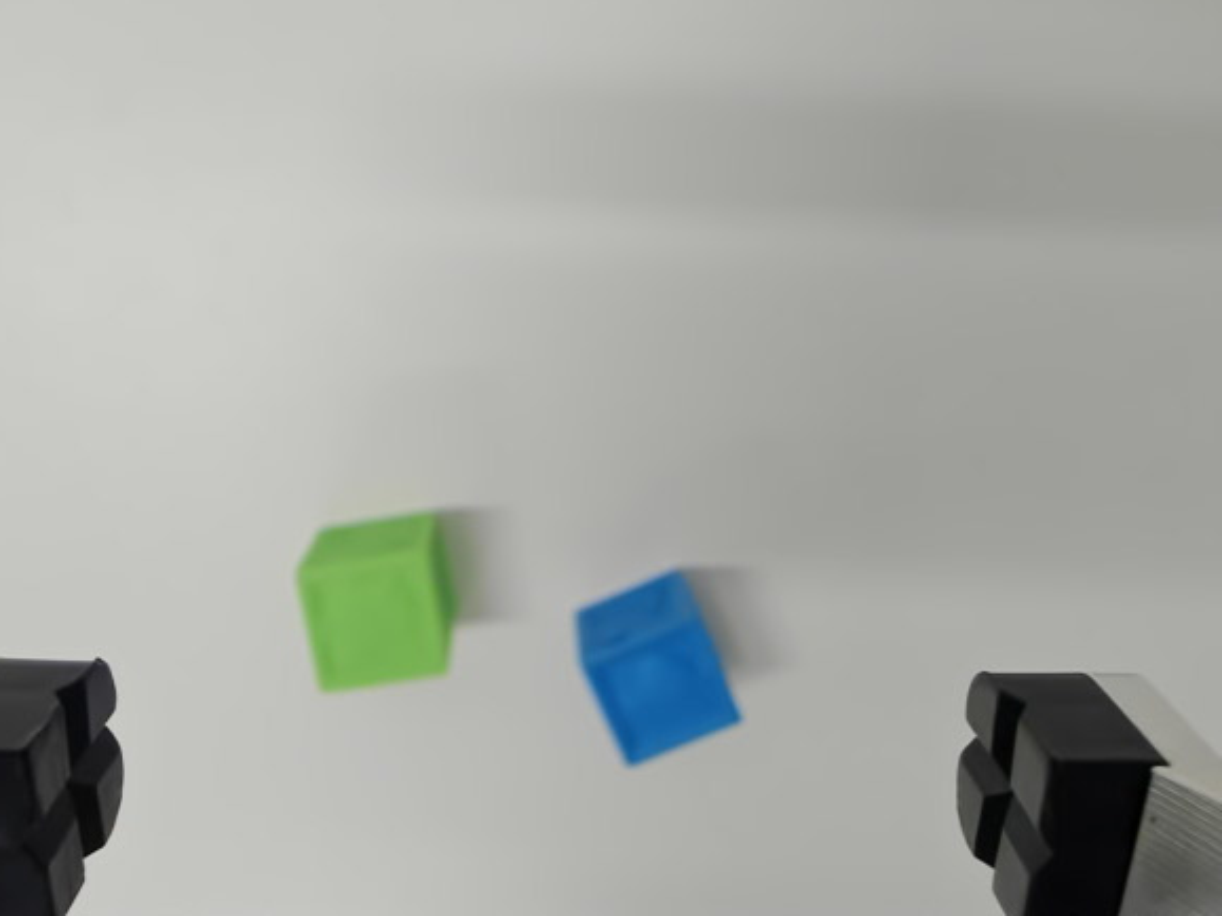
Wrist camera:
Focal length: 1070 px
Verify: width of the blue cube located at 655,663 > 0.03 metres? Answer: yes
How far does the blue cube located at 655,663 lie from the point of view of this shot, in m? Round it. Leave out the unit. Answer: 0.45
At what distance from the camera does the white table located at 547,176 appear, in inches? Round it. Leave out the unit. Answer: 18
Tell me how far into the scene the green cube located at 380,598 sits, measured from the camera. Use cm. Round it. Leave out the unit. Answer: 43
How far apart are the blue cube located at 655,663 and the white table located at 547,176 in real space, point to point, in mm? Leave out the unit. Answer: 210
